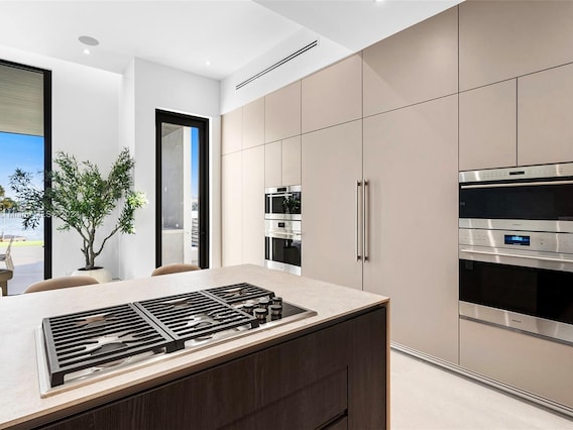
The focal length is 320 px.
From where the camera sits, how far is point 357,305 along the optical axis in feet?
4.35

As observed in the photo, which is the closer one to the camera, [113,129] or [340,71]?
[340,71]

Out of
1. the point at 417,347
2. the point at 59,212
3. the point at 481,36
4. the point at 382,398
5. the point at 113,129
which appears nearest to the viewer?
the point at 382,398

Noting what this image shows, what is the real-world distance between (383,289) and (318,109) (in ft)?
6.34

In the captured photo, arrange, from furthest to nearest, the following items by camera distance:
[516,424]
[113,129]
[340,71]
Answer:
[113,129] > [340,71] > [516,424]

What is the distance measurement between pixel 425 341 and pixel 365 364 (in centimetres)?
160

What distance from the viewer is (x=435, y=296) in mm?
2558

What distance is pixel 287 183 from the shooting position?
12.6 ft

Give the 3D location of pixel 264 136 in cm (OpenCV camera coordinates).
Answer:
(-28, -100, 412)

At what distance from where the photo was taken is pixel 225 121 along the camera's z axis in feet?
15.9

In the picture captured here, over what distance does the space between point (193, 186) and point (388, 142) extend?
3.09 metres

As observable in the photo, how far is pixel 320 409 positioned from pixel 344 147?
2.50m

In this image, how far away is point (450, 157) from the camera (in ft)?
8.07

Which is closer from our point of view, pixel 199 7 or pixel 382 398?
pixel 382 398

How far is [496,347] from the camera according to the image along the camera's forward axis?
7.36 ft

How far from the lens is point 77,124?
4530mm

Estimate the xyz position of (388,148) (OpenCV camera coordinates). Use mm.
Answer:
(888, -575, 2838)

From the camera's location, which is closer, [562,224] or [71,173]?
[562,224]

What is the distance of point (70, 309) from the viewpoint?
124 centimetres

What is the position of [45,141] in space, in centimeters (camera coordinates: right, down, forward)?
(-332, -101, 431)

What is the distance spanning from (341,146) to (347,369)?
2.38 metres

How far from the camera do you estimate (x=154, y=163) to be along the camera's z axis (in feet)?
14.3

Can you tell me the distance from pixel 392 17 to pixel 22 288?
17.5 feet
